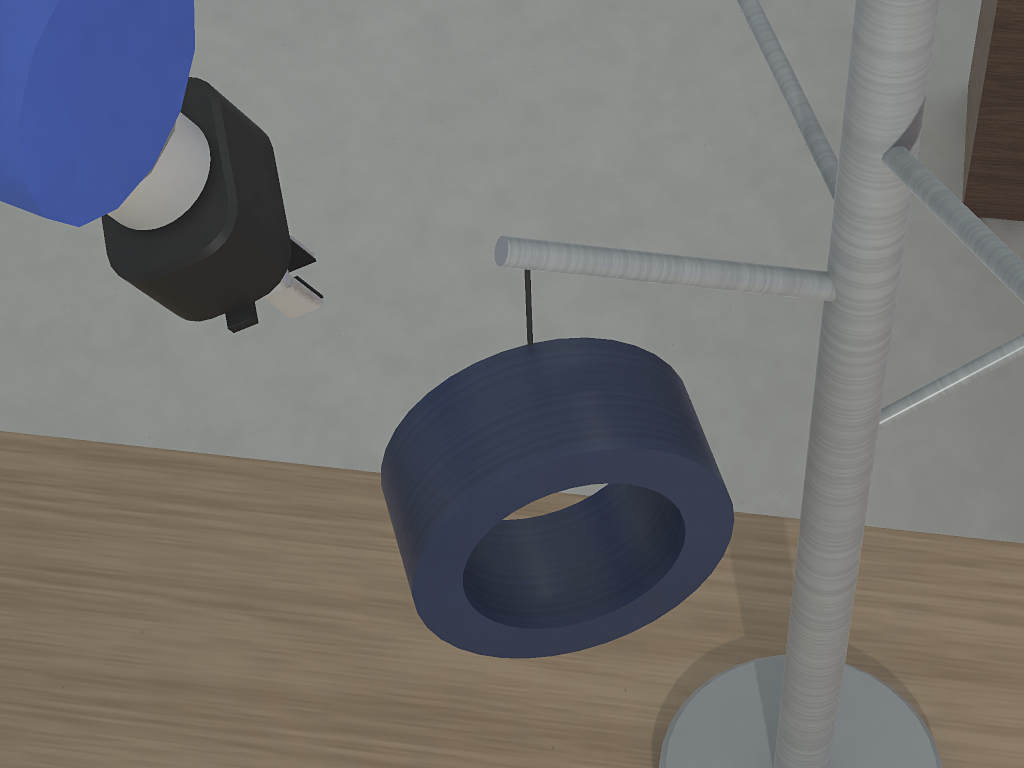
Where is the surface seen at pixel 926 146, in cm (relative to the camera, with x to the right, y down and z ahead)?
(46.4, -26.6, 256.1)

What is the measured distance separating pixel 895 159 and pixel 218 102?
32.4 cm

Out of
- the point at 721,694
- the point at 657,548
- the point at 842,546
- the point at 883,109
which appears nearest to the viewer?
the point at 883,109

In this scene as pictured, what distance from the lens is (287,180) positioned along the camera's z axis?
255.9cm

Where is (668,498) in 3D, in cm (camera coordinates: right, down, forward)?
(5.1, 3.7, 74.0)

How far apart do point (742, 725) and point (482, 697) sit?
0.393 feet

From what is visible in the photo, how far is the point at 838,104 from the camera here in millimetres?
2610

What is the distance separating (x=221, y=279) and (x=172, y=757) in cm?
24.5

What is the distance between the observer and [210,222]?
892 millimetres

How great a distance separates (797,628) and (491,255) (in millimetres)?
1595

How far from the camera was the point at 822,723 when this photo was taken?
37.33 inches

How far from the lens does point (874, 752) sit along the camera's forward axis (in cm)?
100.3

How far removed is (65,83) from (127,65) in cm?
3.6

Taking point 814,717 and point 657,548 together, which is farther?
point 814,717

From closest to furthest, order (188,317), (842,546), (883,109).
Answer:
(883,109) → (842,546) → (188,317)

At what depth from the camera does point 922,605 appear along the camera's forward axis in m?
1.069

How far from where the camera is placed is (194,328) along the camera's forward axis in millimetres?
2419

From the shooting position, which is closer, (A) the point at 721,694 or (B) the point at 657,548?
(B) the point at 657,548

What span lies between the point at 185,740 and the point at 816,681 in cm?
29.5

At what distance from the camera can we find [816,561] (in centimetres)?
86.3

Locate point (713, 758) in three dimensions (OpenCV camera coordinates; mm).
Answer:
(88, 164, 1004)

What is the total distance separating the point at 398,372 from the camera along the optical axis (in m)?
2.370

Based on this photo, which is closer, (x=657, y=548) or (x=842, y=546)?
(x=657, y=548)
